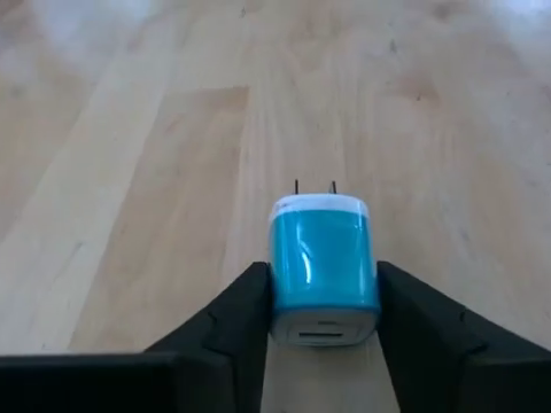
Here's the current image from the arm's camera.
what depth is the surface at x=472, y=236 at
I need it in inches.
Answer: 4.9 in
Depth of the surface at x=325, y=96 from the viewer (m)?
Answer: 0.187 m
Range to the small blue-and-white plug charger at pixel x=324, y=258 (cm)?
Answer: 9.4 cm
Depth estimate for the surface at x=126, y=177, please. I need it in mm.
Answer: 168 mm
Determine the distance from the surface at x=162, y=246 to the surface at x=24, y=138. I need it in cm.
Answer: 11.9 cm
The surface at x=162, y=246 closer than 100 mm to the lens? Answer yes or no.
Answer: No
